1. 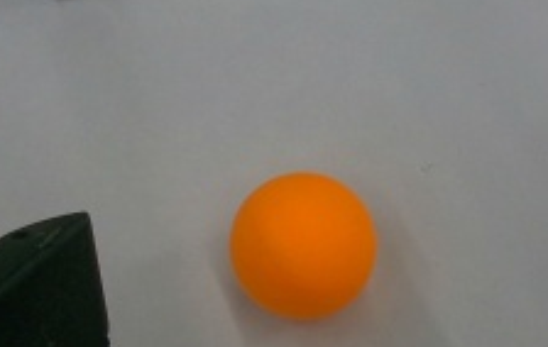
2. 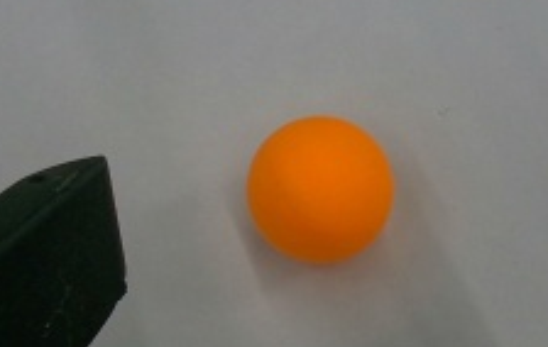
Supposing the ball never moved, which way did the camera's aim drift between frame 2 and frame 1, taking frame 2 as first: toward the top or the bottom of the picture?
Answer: the top
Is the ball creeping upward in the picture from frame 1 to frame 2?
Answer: yes
